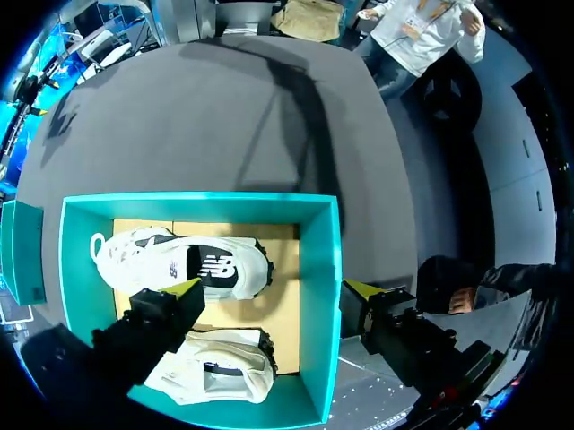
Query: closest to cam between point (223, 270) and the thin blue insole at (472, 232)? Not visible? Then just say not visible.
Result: not visible
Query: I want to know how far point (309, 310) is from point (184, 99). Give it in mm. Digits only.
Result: 483
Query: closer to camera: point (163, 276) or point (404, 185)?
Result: point (163, 276)
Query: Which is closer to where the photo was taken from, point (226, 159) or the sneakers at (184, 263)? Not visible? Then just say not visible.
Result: sneakers at (184, 263)
